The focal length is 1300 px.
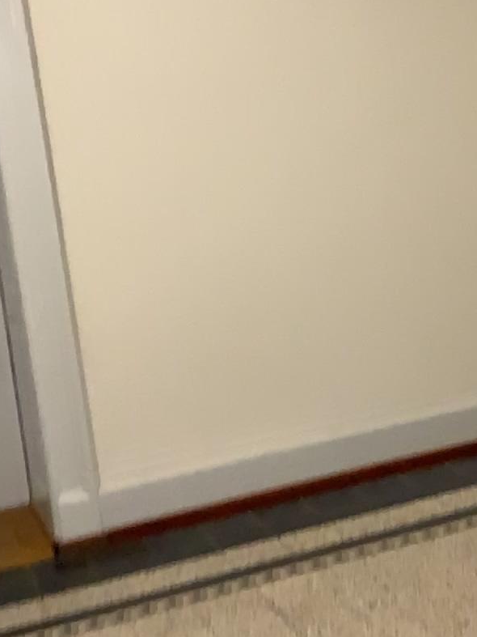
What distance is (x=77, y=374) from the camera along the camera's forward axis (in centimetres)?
474

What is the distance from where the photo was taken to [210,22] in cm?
476

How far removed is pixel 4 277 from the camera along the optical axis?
472cm

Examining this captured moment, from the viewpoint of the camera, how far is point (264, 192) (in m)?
4.89

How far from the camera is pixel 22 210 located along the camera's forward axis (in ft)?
15.2

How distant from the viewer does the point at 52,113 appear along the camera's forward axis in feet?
15.3

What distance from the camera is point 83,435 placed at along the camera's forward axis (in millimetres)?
4774

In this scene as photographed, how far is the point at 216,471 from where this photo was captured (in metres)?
4.93

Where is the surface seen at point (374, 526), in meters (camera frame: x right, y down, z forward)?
(0.48, 0.72, 4.61)

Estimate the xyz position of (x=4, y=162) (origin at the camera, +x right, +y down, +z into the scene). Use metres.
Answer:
(-0.81, -0.55, 4.59)

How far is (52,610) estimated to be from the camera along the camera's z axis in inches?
167
